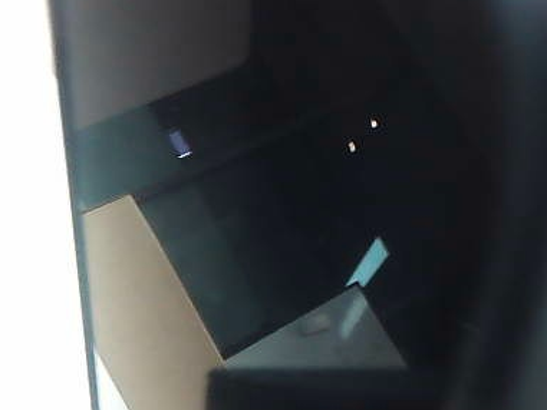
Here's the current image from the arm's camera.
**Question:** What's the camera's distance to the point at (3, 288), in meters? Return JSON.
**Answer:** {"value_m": 0.256}

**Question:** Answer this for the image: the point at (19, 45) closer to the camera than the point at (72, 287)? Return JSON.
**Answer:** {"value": false}

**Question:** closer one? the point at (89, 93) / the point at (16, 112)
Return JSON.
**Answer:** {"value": "point at (89, 93)"}

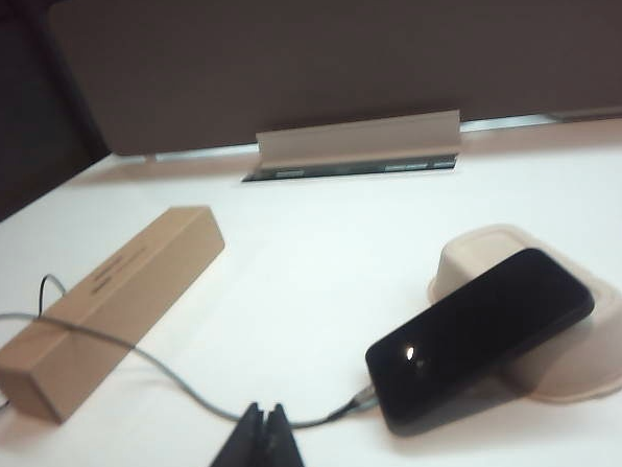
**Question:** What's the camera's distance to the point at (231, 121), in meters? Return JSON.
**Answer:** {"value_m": 0.931}

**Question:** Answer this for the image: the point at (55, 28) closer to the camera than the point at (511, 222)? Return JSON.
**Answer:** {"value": false}

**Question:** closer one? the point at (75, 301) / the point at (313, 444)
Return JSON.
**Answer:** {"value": "point at (313, 444)"}

